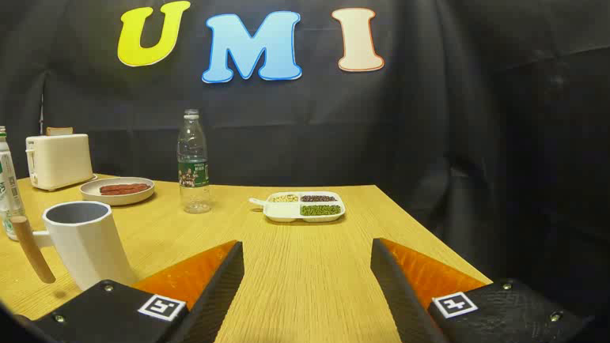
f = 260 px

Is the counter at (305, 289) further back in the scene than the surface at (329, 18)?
No
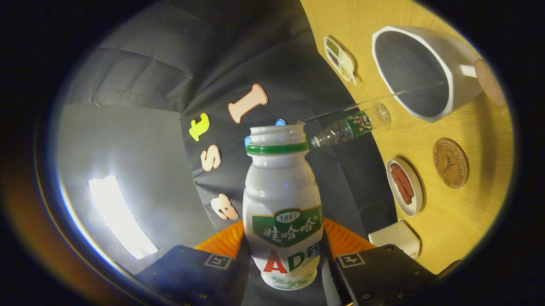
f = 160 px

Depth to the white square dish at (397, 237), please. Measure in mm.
About 283 millimetres
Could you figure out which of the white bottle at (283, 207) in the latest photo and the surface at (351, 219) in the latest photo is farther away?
The surface at (351, 219) in the latest photo
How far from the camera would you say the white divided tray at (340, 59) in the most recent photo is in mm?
About 348 millimetres
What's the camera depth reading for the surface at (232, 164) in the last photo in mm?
About 950 millimetres
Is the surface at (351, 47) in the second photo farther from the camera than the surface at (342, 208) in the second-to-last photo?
No
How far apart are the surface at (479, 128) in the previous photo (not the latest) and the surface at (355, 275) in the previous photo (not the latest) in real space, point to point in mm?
About 621 millimetres
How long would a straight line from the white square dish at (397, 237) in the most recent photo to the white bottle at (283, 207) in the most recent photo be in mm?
About 480 millimetres
